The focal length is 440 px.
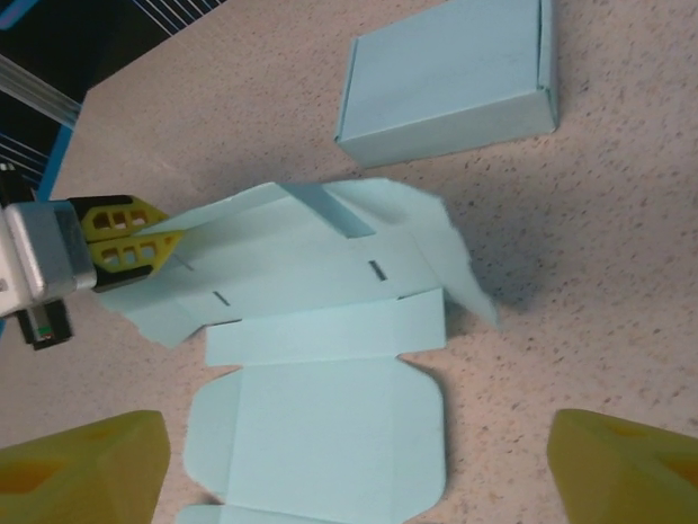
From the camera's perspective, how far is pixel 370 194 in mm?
224

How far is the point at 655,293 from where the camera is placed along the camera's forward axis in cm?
22.4

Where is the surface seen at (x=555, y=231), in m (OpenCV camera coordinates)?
(0.124, -0.018, 0.264)

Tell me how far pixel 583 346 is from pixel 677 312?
0.151 feet

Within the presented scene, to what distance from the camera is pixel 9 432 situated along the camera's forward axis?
53.6 centimetres

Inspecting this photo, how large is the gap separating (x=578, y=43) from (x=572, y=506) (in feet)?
1.026

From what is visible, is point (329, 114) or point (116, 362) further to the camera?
point (116, 362)

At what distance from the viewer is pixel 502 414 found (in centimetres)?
24.4

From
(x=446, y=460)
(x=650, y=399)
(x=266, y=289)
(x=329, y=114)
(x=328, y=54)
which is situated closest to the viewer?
(x=650, y=399)

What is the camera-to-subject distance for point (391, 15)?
16.47 inches

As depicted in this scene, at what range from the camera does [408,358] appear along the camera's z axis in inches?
11.28

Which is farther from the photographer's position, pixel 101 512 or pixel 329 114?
pixel 329 114

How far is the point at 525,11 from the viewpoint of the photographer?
0.280m

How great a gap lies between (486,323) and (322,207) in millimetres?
122

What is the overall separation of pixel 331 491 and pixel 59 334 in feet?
0.617

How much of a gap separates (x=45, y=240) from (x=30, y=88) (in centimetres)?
81.8

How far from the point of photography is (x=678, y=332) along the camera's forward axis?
0.213 metres

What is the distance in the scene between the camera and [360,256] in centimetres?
27.6

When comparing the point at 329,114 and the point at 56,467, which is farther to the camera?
the point at 329,114

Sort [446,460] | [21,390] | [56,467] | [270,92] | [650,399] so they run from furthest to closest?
[21,390], [270,92], [446,460], [650,399], [56,467]

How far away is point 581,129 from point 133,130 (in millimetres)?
602

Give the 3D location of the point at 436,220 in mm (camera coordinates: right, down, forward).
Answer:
(42, -20, 213)

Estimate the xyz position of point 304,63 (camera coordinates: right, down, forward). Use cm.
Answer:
(-4.7, -21.0, 46.8)
